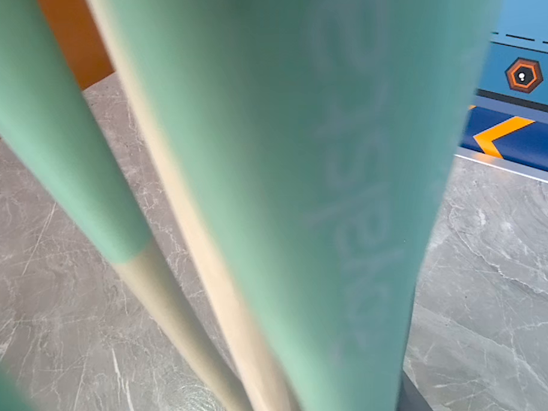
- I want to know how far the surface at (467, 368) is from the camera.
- Approximately 35.0 cm.
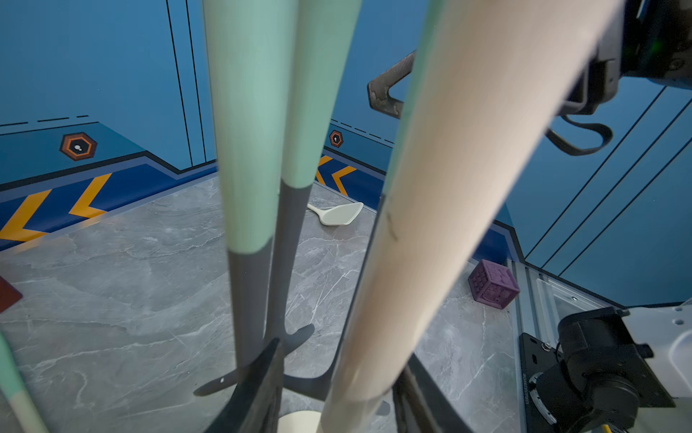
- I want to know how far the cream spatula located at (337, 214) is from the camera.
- Approximately 57.2 cm.
